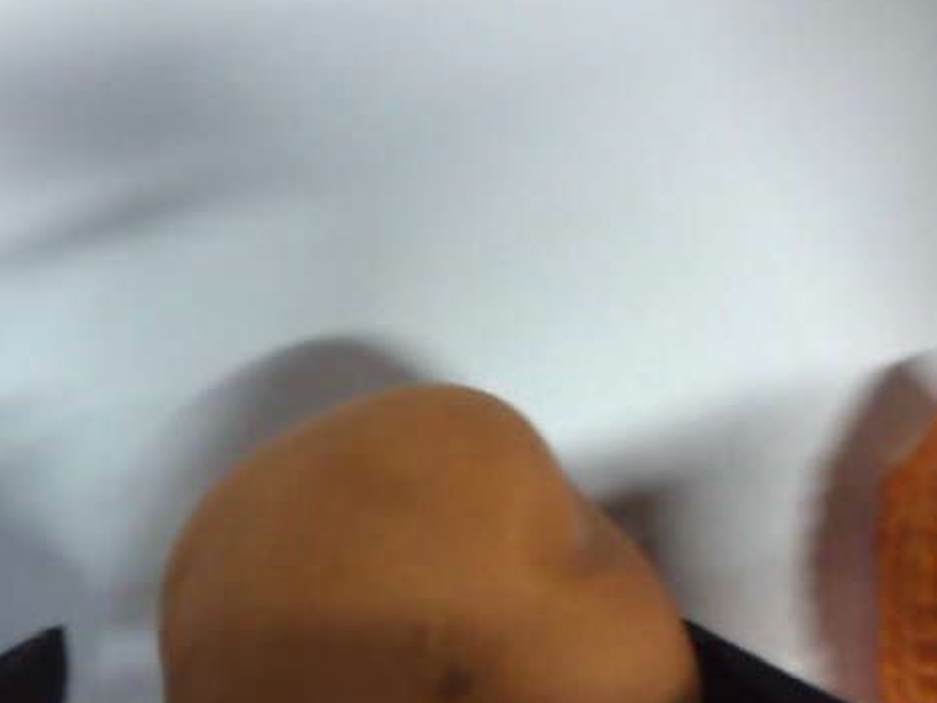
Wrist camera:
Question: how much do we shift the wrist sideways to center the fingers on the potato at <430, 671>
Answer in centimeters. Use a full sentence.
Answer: To line the gripper up with the potato at <430, 671>, it needs to move 0.6 cm to the right.

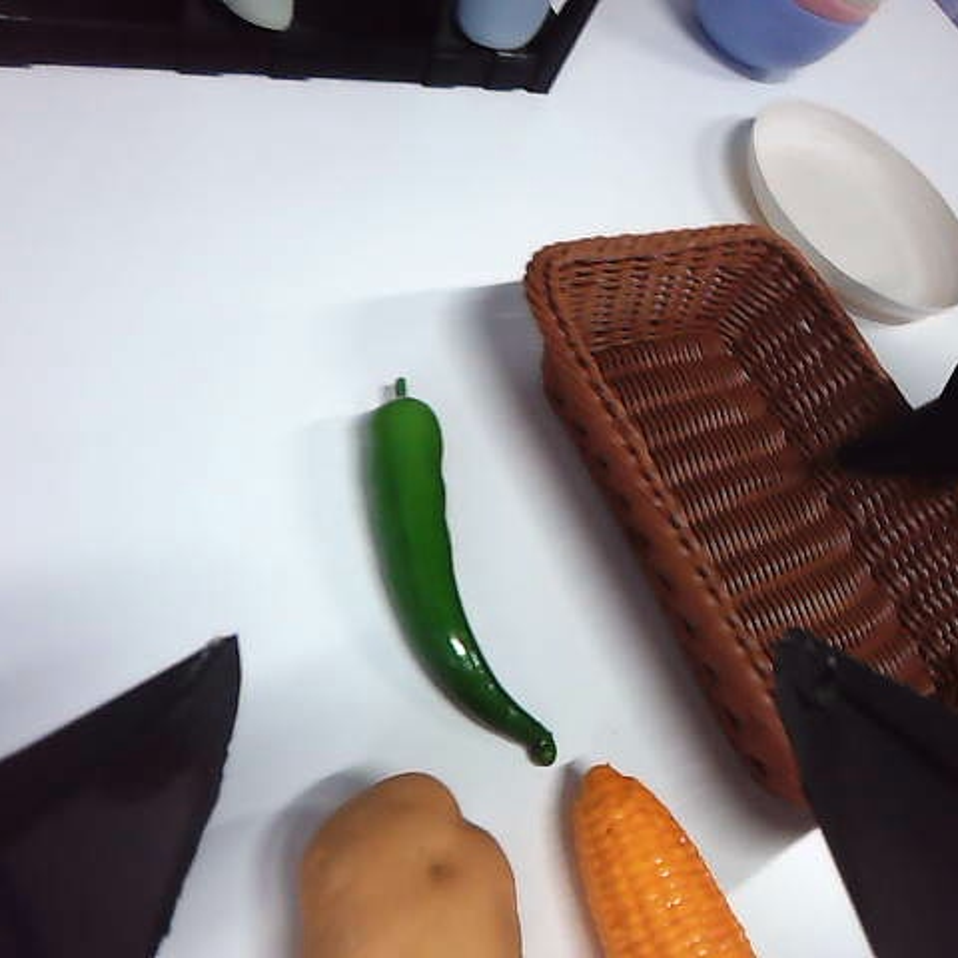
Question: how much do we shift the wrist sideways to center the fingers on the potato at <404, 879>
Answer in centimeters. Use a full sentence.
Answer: To line the gripper up with the potato at <404, 879>, it needs to move 3.0 cm to the left.

